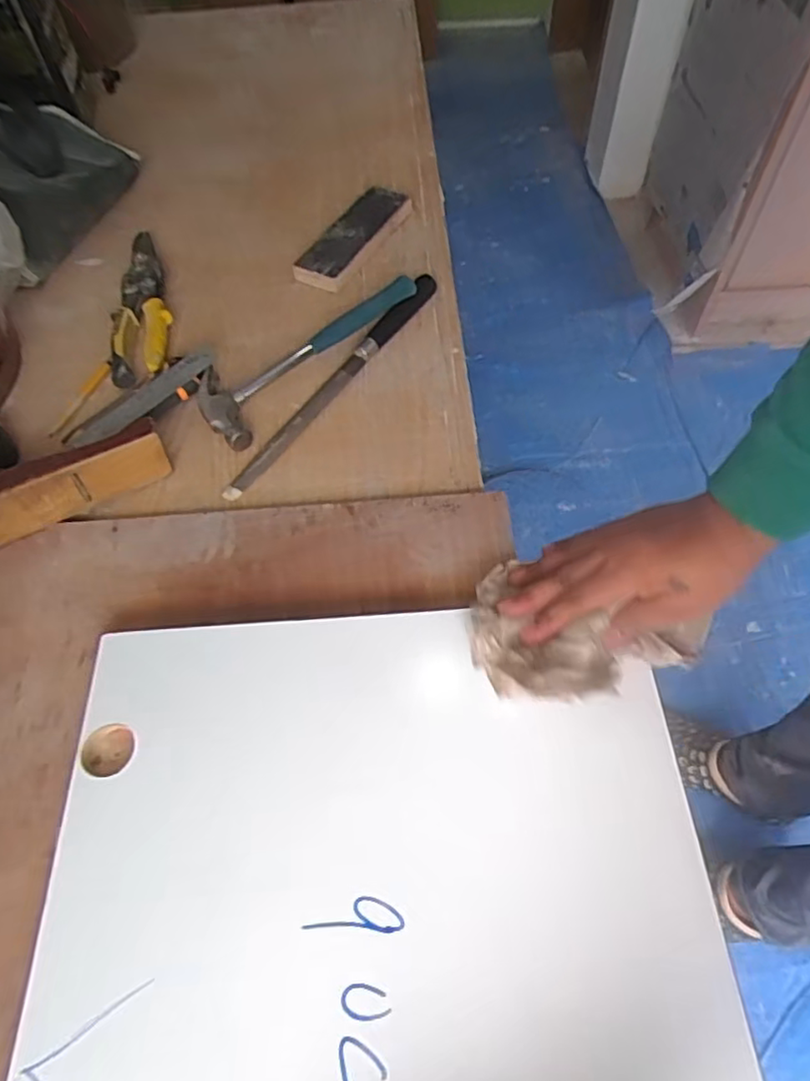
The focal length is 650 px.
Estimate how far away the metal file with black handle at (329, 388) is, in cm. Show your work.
Edge pixels: (433, 277), (229, 501)
Actual size across the line of sight: about 30.1 cm
Size in the image = sqrt((433 - 229)^2 + (501 - 277)^2) = 303 px
Depth = focal length * actual size / size in the image = 650 * 30.1 / 303 = 64.6 cm
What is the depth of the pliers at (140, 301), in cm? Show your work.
Edge pixels: (144, 231), (134, 386)
Actual size across the line of sight: about 17.1 cm
Size in the image = sqrt((144 - 134)^2 + (386 - 231)^2) = 155 px
Depth = focal length * actual size / size in the image = 650 * 17.1 / 155 = 71.7 cm
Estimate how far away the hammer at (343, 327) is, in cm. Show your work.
Edge pixels: (225, 441), (406, 276)
Actual size across the line of sight: about 24.9 cm
Size in the image = sqrt((406 - 225)^2 + (441 - 276)^2) = 245 px
Depth = focal length * actual size / size in the image = 650 * 24.9 / 245 = 66.1 cm
